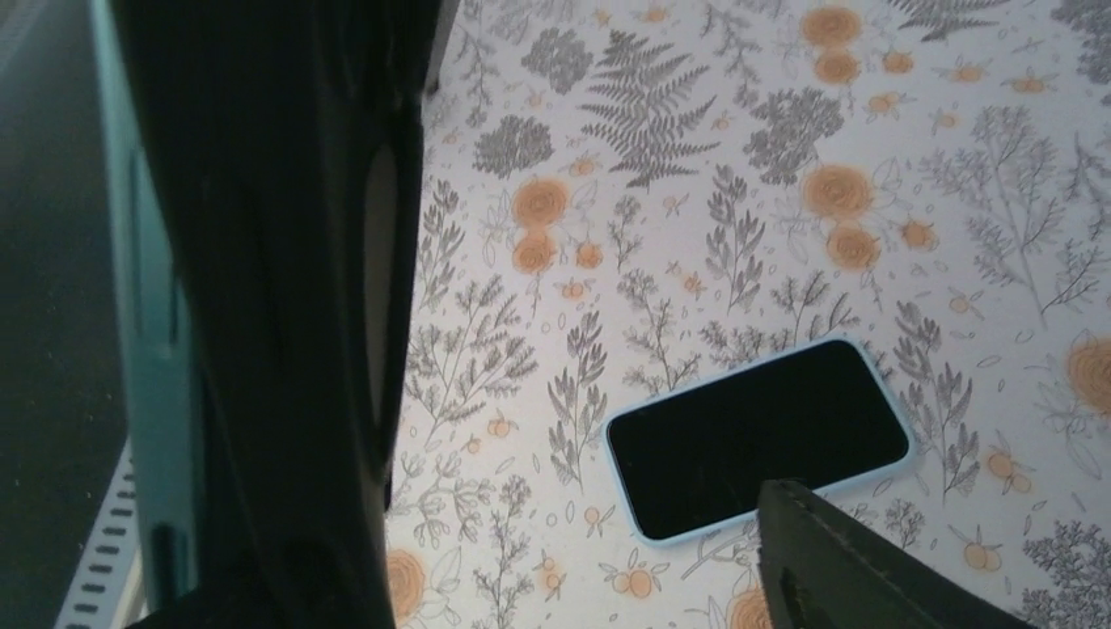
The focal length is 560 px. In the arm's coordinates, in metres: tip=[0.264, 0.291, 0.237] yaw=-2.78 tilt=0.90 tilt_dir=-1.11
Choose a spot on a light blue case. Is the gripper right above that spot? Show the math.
Light blue case: at (900, 464)
Where the gripper would land: (627, 568)
Error right in the picture ~ 0.140 m
Error up in the picture ~ 0.048 m
Picture right, in the arm's axes = (cos(yaw), sin(yaw)) = (cos(-2.78), sin(-2.78)) = (-0.935, -0.354)
Picture up, in the arm's axes = (-sin(yaw), cos(yaw)) = (0.354, -0.935)
Move = error right * picture right + error up * picture up = 0.140 * (-0.935, -0.354) + 0.048 * (0.354, -0.935) = (-0.114, -0.094) m
Goal = tip + move = (0.264, 0.291) + (-0.114, -0.094) = (0.150, 0.197) m
Distance to move = sqrt((-0.114)**2 + (-0.094)**2) = 0.148 m
Lined up (within 0.02 m)? 0.148 >= 0.02, so no
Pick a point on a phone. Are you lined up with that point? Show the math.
Phone: at (797, 419)
Where the gripper would land: (627, 568)
Error right in the picture ~ 0.093 m
Error up in the picture ~ 0.072 m
Picture right, in the arm's axes = (cos(yaw), sin(yaw)) = (cos(-2.78), sin(-2.78)) = (-0.935, -0.354)
Picture up, in the arm's axes = (-sin(yaw), cos(yaw)) = (0.354, -0.935)
Move = error right * picture right + error up * picture up = 0.093 * (-0.935, -0.354) + 0.072 * (0.354, -0.935) = (-0.061, -0.100) m
Goal = tip + move = (0.264, 0.291) + (-0.061, -0.100) = (0.203, 0.191) m
Distance to move = sqrt((-0.061)**2 + (-0.100)**2) = 0.117 m
Lined up (within 0.02 m)? 0.117 >= 0.02, so no
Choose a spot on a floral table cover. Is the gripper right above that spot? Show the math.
Floral table cover: at (742, 177)
Where the gripper would land: (627, 568)
Error right in the picture ~ 0.087 m
Error up in the picture ~ 0.239 m
Picture right, in the arm's axes = (cos(yaw), sin(yaw)) = (cos(-2.78), sin(-2.78)) = (-0.935, -0.354)
Picture up, in the arm's axes = (-sin(yaw), cos(yaw)) = (0.354, -0.935)
Move = error right * picture right + error up * picture up = 0.087 * (-0.935, -0.354) + 0.239 * (0.354, -0.935) = (0.003, -0.254) m
Goal = tip + move = (0.264, 0.291) + (0.003, -0.254) = (0.267, 0.037) m
Distance to move = sqrt(0.003**2 + (-0.254)**2) = 0.254 m
Lined up (within 0.02 m)? 0.254 >= 0.02, so no
